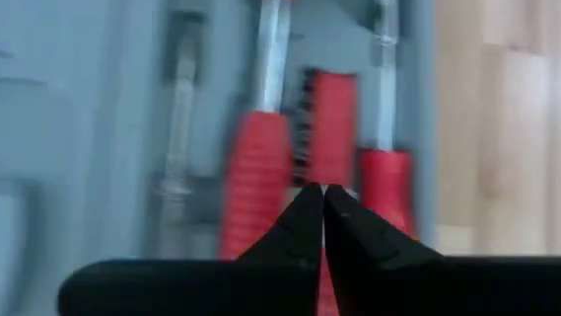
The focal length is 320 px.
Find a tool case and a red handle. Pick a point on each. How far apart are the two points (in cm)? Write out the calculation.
Tool case: at (80, 34), depth ≈ 12.5 cm
Red handle: at (259, 172), depth ≈ 12.2 cm
Gap in the image plane ≈ 9.0 cm
Depth gap = 12.5 - 12.2 = 0.3 cm
Total distance = √(gap in the image plane² + depth gap²) = √(9.0² + 0.3²) = 9.0 cm
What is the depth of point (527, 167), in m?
0.178
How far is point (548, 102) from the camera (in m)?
0.185
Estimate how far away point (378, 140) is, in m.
0.145
